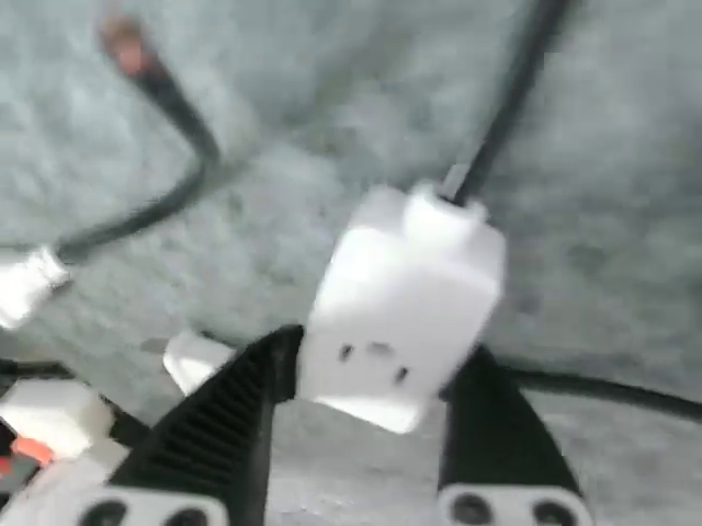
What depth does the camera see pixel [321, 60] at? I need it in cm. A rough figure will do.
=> 8 cm.
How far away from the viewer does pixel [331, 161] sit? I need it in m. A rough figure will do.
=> 0.09 m.
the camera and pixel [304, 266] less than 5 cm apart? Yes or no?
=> No.
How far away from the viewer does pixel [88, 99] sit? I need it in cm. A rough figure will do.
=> 10 cm.
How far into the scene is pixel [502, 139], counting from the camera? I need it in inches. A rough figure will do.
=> 3 in.
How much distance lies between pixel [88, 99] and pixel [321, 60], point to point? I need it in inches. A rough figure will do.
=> 2 in.
